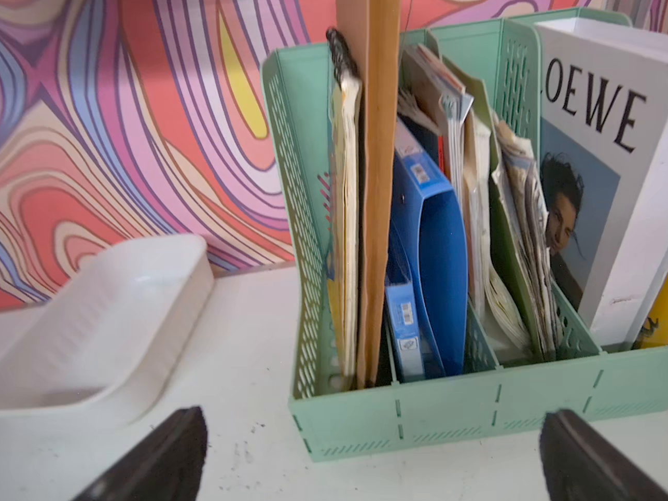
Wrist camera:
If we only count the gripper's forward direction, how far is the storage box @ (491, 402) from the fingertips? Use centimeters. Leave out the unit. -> 13.8
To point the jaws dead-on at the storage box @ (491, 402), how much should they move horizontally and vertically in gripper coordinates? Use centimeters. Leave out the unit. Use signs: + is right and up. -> [9.0, -15.8]
